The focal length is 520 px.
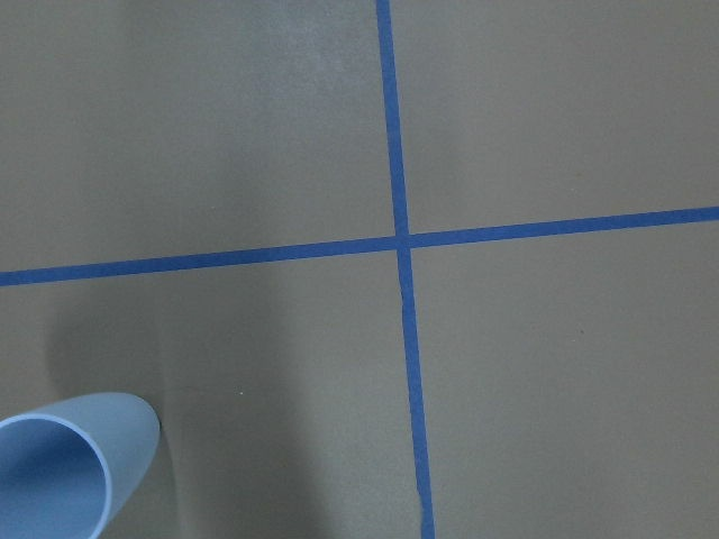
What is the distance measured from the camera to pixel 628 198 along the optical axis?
37.5cm

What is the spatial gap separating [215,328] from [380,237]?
132mm

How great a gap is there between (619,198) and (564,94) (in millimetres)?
85

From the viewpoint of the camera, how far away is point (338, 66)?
1.194 ft

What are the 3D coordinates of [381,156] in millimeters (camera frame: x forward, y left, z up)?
(366, -15, 78)

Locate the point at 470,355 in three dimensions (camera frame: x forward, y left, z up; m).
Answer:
(0.371, -0.079, -0.063)

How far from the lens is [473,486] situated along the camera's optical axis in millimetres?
372

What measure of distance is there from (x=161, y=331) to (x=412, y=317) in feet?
0.577

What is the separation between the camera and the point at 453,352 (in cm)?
37.0

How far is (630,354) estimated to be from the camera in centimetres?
37.7

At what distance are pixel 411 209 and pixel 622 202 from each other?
0.154 meters

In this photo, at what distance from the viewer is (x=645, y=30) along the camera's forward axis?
1.229ft

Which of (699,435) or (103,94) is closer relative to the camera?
(103,94)

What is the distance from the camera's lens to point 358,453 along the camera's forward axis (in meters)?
0.367

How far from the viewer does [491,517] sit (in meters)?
0.372

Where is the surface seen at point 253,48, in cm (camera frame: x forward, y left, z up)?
(36.1, 7.4, 15.3)

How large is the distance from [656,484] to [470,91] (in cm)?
31.7

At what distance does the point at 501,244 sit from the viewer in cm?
37.1

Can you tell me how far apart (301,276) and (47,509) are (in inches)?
8.24
